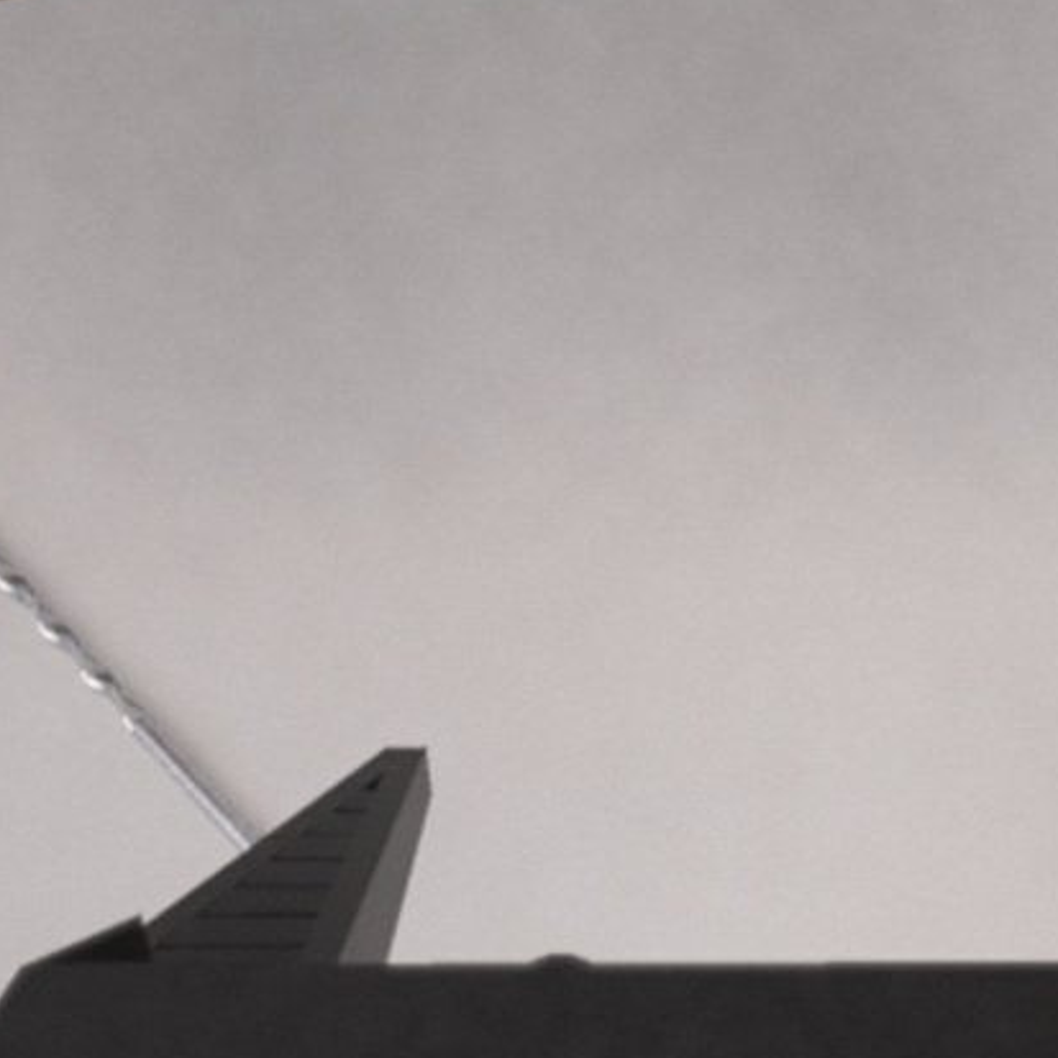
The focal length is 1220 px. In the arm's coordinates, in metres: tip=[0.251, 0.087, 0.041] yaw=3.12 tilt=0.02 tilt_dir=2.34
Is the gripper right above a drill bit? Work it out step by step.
Drill bit: at (111, 690)
Spot straight below the gripper: (765, 617)
Error right in the image: about -0.081 m
Error up in the image: about -0.008 m
Image right, in the arm's axes = (cos(yaw), sin(yaw)) = (cos(3.12), sin(3.12)) = (-1.000, 0.022)
Image up, in the arm's axes = (-sin(yaw), cos(yaw)) = (-0.022, -1.000)
Move = error right * image right + error up * image up = -0.081 * (-1.000, 0.022) + (-0.008) * (-0.022, -1.000) = (0.081, 0.006) m
Target = tip + move = (0.251, 0.087) + (0.081, 0.006) = (0.332, 0.093) m
Length of the move = sqrt(0.081^2 + 0.006^2) = 0.081 m
Lined up (within 0.02 m)? 0.081 >= 0.02, so no
